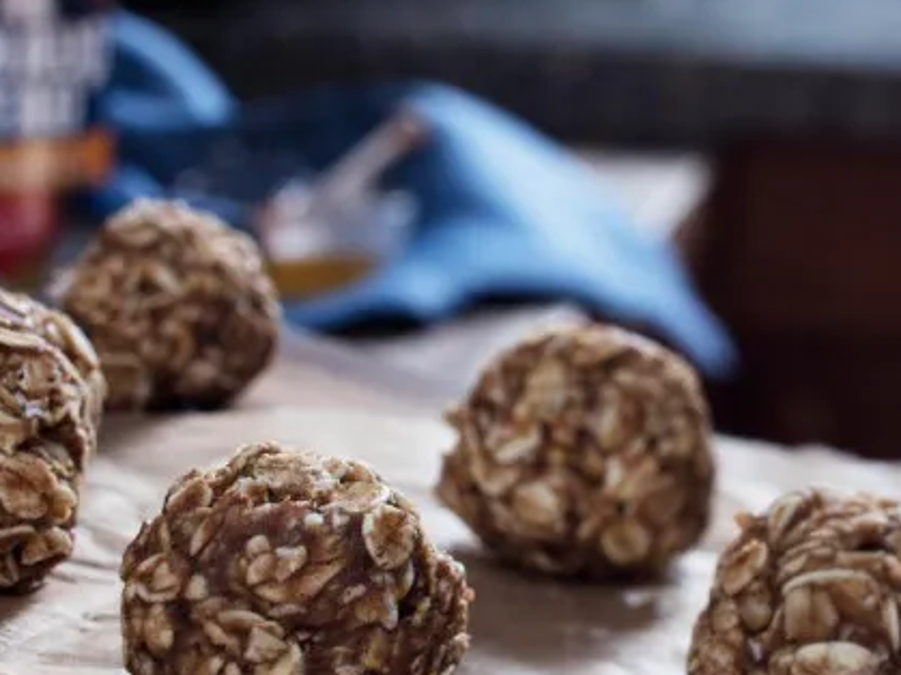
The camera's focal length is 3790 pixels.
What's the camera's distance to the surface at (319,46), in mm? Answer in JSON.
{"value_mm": 1702}
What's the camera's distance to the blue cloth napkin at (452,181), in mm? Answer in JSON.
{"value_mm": 1382}
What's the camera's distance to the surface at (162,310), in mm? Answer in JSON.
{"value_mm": 1027}
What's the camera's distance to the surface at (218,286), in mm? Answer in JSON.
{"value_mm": 1030}
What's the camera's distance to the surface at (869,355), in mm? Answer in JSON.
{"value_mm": 1653}
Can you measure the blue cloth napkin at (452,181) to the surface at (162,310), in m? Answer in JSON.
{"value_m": 0.370}
